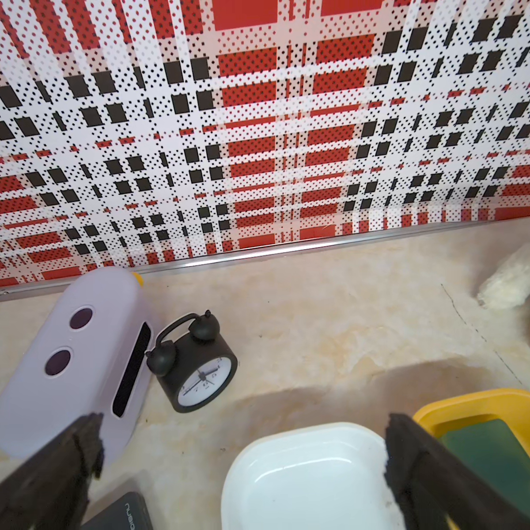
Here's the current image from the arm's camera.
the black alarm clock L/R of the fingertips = left
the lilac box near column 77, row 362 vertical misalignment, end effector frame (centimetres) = 12.8 down
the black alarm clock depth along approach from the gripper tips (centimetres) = 17.0
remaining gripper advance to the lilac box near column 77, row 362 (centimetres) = 15.9
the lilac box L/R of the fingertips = left
